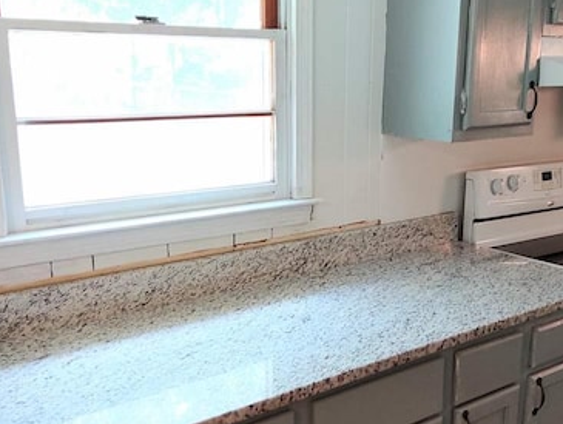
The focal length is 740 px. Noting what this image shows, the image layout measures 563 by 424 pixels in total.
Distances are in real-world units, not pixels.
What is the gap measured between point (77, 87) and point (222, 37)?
16.3 inches

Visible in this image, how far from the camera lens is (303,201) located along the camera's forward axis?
2.27 meters

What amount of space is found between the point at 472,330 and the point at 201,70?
3.31ft

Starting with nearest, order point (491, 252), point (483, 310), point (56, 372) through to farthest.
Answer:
point (56, 372)
point (483, 310)
point (491, 252)

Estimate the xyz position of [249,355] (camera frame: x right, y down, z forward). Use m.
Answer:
(-0.07, 0.33, 1.69)

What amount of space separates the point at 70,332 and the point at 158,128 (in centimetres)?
58

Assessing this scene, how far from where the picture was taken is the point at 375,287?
217 cm

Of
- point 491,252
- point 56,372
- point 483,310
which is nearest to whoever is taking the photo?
point 56,372

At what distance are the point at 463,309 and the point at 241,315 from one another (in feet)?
1.96

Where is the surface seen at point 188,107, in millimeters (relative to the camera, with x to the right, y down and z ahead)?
(-250, -285, 2067)

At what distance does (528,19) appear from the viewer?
7.43 feet

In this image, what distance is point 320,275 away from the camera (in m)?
2.31

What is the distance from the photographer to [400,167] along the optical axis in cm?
249

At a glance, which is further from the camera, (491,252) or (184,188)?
(491,252)

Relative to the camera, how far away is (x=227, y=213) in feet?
6.95

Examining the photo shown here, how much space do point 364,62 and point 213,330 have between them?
101cm

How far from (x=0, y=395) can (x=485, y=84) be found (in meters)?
1.57

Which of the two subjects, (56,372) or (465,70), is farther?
(465,70)

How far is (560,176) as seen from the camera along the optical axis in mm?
2789

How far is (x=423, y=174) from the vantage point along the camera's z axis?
8.36 feet

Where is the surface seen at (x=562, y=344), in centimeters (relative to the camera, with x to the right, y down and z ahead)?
(83, 39, 211)

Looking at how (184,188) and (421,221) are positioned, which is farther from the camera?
(421,221)

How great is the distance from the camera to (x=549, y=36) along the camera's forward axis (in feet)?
7.67
